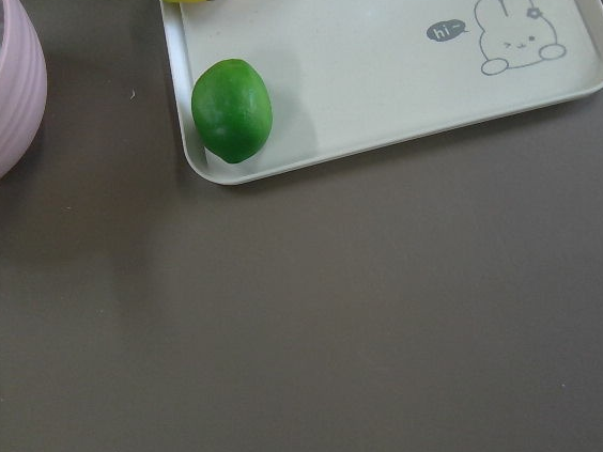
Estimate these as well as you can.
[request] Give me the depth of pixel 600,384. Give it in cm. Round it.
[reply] It's 30 cm away.
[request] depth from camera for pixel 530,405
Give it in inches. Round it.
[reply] Roughly 12 in from the viewpoint.
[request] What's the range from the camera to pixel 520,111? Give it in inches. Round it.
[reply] Approximately 13 in.
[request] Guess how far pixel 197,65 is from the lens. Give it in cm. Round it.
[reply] The depth is 38 cm.
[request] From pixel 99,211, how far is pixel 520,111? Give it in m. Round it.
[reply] approx 0.31 m
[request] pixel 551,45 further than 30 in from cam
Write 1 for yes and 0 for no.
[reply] 0
